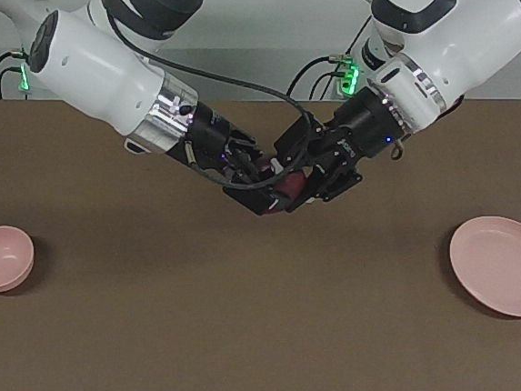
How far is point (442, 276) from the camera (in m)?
0.978
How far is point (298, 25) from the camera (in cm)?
185.8
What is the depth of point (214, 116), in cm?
64.5
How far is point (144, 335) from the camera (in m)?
0.916
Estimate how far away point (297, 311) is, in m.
0.945
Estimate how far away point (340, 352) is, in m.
0.905
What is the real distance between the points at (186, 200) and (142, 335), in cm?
28.1
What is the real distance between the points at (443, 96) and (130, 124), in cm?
34.7
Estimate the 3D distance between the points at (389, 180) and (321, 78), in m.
0.445
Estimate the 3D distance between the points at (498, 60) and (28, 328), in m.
0.778
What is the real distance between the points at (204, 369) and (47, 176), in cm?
49.7
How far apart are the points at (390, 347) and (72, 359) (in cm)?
51.4
